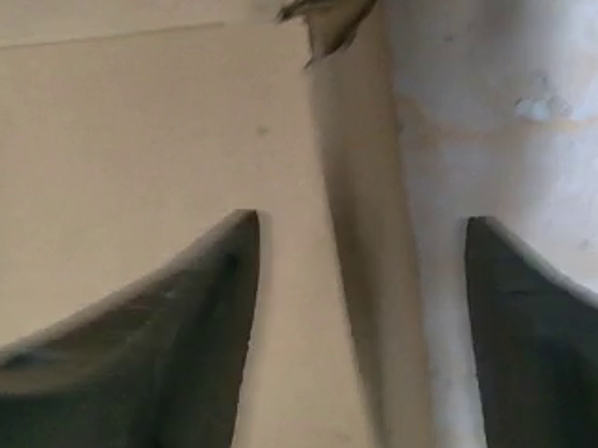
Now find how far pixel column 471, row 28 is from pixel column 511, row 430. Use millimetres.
About 93 mm.

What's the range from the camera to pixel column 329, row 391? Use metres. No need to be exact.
About 0.22 m.

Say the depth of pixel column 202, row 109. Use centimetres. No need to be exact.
About 19 cm.

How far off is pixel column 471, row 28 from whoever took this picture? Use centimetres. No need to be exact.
About 16 cm.

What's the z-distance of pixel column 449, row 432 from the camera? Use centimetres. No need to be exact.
About 21 cm.

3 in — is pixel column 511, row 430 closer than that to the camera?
Nope.

